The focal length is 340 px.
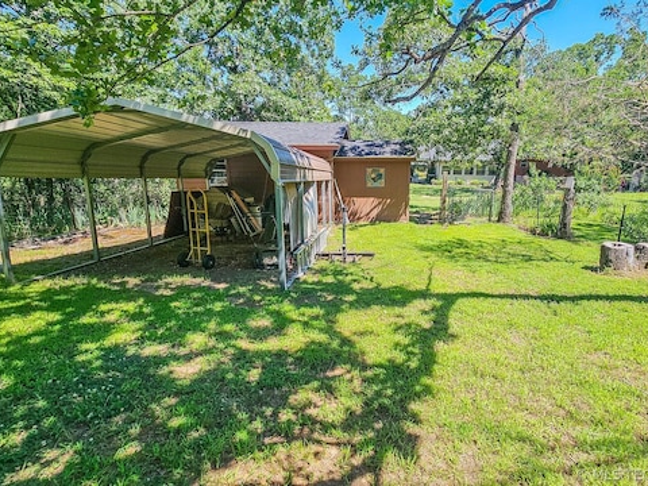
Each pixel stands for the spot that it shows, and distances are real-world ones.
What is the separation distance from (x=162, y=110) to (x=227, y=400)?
3.88 metres

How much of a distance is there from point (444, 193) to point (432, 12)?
9.06 m

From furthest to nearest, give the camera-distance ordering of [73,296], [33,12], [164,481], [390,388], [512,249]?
[33,12]
[512,249]
[73,296]
[390,388]
[164,481]

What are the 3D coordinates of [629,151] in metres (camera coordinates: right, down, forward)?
(7.33, -2.18, 7.23)

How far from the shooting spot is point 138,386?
10.6 feet

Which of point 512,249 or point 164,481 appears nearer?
point 164,481

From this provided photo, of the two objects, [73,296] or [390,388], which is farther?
[73,296]

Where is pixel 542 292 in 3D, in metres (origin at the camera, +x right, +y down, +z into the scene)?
(3.60, 0.81, 5.14)

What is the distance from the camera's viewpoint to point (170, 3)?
4.44m

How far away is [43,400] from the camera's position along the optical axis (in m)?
3.11

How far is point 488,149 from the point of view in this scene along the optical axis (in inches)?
612

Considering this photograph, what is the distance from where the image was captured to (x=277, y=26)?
482 cm

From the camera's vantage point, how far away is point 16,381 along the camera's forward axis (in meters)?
3.40

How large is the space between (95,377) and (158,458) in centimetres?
147

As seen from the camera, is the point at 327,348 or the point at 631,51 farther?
the point at 631,51

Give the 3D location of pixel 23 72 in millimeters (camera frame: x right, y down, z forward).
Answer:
(-8075, -4656, 10183)

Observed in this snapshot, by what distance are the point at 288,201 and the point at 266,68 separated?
53.3 ft

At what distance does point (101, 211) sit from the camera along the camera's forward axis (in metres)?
13.2

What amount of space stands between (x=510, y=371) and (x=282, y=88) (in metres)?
21.5

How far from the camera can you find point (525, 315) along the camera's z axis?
170 inches

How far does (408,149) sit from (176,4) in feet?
32.4

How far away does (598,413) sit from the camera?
2.48 meters

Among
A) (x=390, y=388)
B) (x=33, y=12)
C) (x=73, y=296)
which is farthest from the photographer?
(x=33, y=12)
